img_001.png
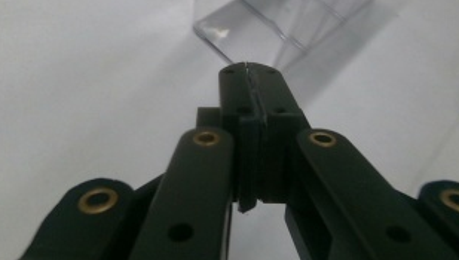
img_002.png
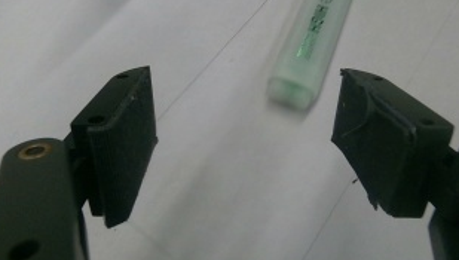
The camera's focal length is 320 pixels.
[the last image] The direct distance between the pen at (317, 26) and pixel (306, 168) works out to 2.9 inches.
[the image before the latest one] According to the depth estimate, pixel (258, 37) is 7.7 inches from the camera.
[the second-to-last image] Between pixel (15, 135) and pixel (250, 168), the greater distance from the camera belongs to pixel (15, 135).
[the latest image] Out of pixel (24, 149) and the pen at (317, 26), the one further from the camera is the pen at (317, 26).
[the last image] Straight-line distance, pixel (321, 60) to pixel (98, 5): 5.3 inches.
